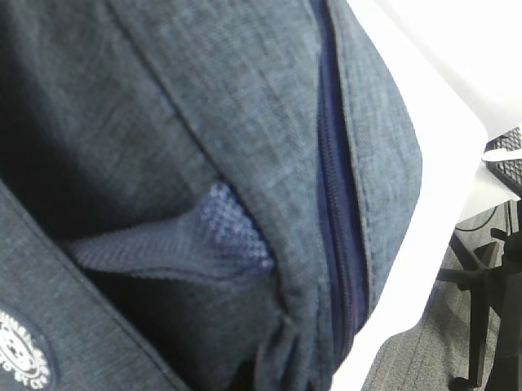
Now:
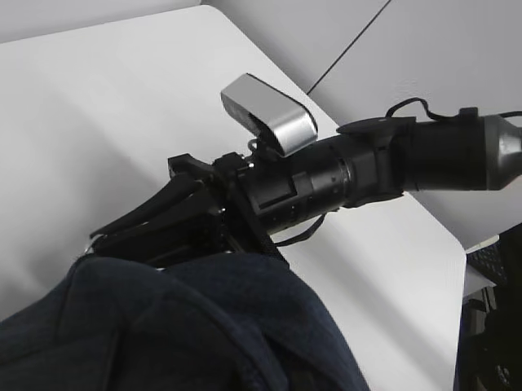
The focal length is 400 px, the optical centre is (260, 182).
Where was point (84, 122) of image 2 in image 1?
out of view
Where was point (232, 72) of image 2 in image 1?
out of view
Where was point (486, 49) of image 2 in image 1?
out of view
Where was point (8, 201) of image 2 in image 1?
out of view
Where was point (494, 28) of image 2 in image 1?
out of view
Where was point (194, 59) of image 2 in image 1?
out of view
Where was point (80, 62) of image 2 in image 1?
out of view
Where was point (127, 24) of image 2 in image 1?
out of view
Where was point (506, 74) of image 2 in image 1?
out of view
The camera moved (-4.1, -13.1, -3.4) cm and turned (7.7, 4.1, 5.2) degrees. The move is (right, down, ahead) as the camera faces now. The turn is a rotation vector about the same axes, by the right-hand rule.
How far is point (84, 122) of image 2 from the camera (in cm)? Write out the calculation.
Same point in image 1: out of view, so can't triangulate
Depth ≈ 47.3 cm
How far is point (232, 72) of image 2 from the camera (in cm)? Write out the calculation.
Same point in image 1: out of view, so can't triangulate
Depth ≈ 68.9 cm
